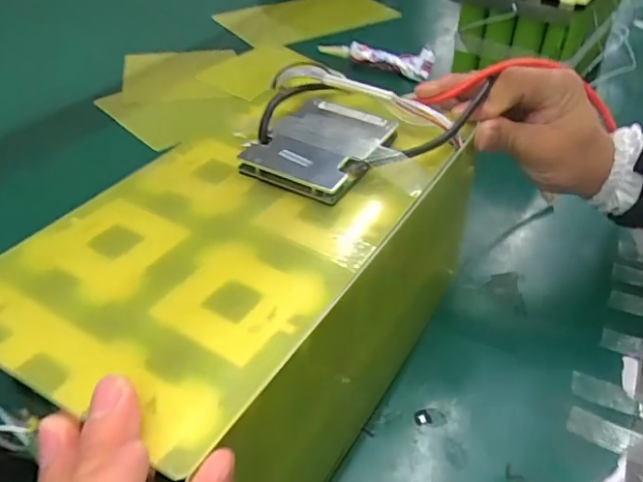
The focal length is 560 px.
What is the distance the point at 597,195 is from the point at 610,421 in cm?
15.9

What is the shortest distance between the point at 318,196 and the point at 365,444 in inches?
6.35

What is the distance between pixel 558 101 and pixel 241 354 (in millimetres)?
271

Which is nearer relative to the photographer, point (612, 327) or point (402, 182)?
point (402, 182)

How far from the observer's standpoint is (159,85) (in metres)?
0.689

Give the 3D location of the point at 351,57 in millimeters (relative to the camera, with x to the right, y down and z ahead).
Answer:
(40, -247, 749)

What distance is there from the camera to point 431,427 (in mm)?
351

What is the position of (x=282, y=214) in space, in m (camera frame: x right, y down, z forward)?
(-0.020, -0.014, 0.287)

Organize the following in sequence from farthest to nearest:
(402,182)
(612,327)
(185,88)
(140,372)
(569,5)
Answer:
(185,88) → (569,5) → (612,327) → (402,182) → (140,372)

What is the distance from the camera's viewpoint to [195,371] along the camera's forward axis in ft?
0.700

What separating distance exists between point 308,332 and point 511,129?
0.219m

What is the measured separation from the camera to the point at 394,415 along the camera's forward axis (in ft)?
1.185

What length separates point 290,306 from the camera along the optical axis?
23.7 cm

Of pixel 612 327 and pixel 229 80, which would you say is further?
pixel 229 80

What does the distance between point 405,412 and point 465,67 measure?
0.445 metres

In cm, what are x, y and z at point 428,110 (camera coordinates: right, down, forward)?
(6.6, -8.0, 33.8)

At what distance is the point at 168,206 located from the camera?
287mm

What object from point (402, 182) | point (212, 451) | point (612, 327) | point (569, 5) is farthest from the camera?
point (569, 5)

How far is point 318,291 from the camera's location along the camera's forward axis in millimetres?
244

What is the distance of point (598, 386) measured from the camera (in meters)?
0.369

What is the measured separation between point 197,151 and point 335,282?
126 mm

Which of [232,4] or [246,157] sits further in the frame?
[232,4]

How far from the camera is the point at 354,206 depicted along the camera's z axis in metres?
0.287
